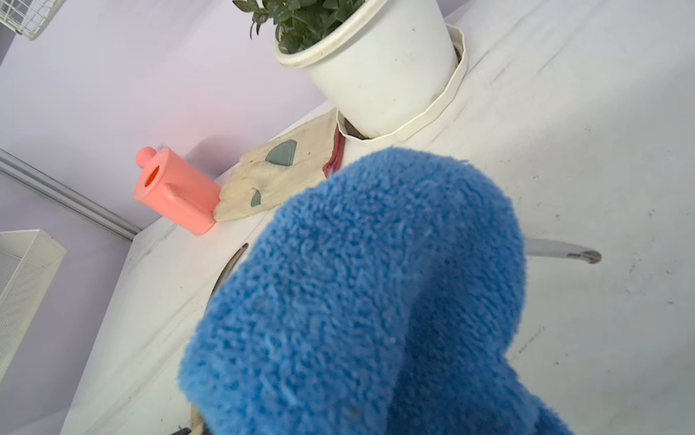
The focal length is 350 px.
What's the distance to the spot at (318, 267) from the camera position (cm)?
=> 6.5 cm
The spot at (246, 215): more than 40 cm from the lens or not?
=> yep
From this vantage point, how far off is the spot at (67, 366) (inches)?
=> 24.9 in
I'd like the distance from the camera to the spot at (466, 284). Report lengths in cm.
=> 8.5 cm
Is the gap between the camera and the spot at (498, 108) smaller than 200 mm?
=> nope
